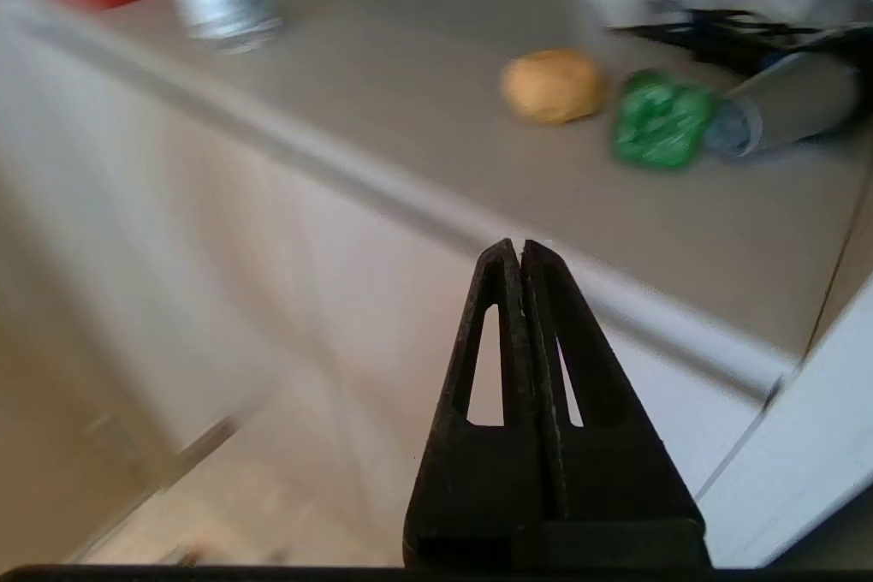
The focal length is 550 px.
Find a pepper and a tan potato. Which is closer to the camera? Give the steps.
Pepper: pixel (665, 112), depth: about 40.0 cm
Tan potato: pixel (551, 80), depth: about 45.2 cm
Comparison: 40.0 < 45.2
Answer: pepper
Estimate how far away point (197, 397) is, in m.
1.296
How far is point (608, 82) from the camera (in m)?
0.519
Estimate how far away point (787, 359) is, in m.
0.319
